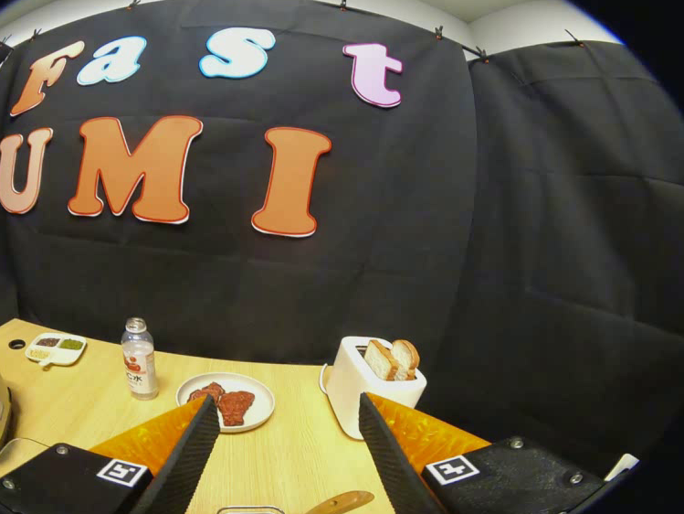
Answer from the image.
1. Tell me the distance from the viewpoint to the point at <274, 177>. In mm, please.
696 mm
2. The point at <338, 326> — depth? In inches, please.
31.9 in
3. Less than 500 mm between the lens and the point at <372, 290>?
No
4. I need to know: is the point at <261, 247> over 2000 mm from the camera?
No
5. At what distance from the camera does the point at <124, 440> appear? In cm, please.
6.7 cm
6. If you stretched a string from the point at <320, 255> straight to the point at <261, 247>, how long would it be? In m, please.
0.153 m
